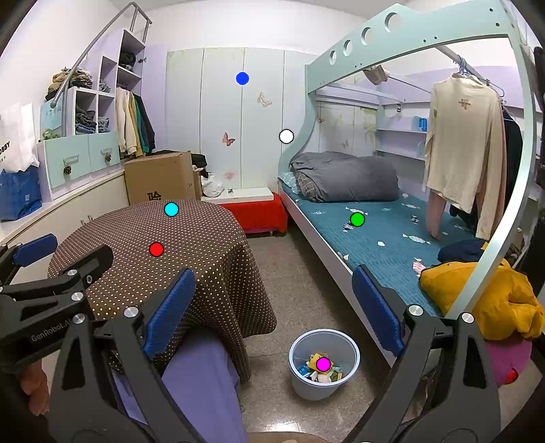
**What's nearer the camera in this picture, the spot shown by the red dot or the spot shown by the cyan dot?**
the spot shown by the red dot

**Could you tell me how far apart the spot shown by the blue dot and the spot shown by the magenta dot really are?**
roughly 7.3 ft

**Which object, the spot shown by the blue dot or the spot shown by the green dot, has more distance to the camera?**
the spot shown by the blue dot

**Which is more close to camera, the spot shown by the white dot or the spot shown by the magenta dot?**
the spot shown by the magenta dot

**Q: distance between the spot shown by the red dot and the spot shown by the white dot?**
roughly 6.0 ft

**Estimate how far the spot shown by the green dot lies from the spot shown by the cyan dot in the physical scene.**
roughly 3.5 ft

